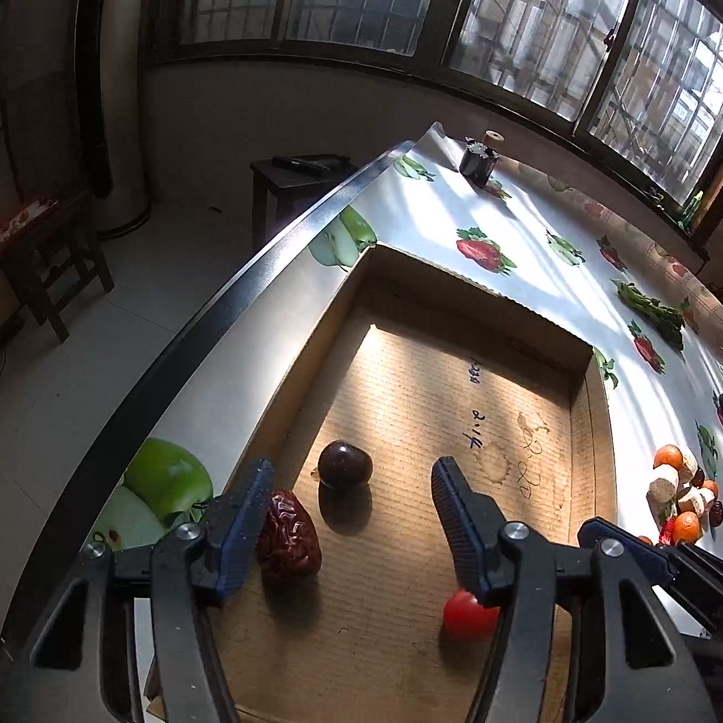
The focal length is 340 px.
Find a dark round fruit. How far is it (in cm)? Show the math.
Position in the image: (343, 465)
Edge pixels: (319, 455), (368, 479)
Size in pixels = sqrt((368 - 319)**2 + (479 - 455)**2) = 55 px
True size ~ 2.6 cm
Depth = focal length * true size / size in pixels = 340 * 2.6 / 55 = 16.1 cm
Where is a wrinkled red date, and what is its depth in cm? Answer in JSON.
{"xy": [288, 550], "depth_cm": 12.7}
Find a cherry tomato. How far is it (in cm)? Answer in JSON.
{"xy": [467, 621], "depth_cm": 11.9}
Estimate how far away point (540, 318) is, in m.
0.234
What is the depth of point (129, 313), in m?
1.106
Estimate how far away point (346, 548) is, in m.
0.154
